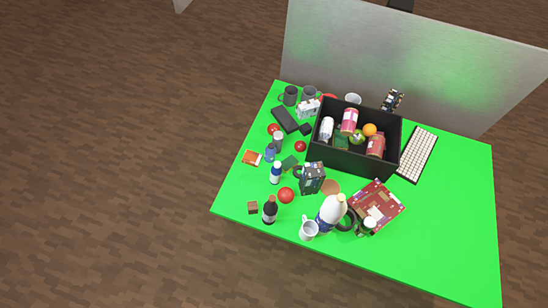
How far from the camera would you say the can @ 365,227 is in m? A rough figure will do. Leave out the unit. 1.2
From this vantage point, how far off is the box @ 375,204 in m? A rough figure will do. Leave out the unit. 1.3
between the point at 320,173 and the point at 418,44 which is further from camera point at 418,44
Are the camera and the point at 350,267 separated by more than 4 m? no
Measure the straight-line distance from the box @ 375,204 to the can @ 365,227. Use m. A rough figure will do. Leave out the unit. 0.2
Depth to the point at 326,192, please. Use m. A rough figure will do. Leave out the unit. 1.4
